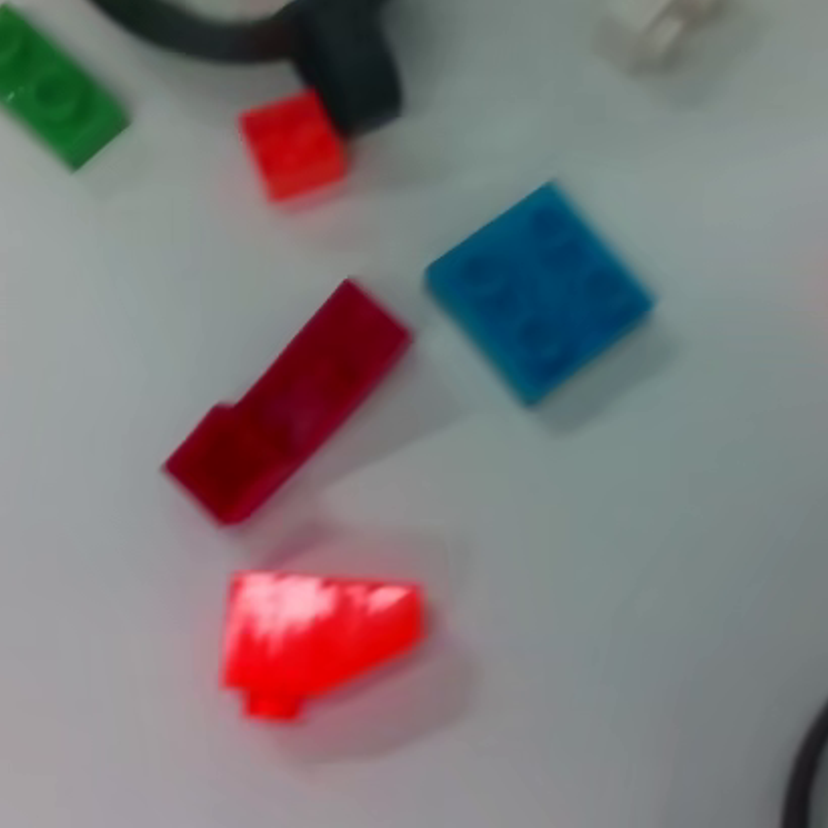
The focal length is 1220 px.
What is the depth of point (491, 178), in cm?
24.8
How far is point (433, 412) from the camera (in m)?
0.231
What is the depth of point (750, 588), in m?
0.222
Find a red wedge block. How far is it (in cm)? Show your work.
Pixel: (320, 635)
Edges: (225, 641), (398, 656)
Size in the image = √((398 − 225)² + (656 − 641)²) = 174 px
Physical size ≈ 2.9 cm
Depth = focal length × physical size / size in the image = 1220 × 2.9 / 174 = 20.3 cm
